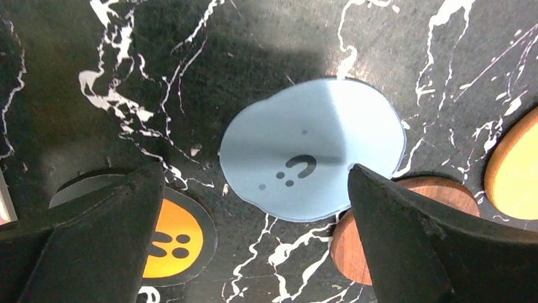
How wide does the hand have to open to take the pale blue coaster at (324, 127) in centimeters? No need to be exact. ~9 centimeters.
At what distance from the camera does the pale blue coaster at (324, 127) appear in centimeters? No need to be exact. ~15 centimeters.
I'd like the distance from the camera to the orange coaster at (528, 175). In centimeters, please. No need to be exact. ~17 centimeters.
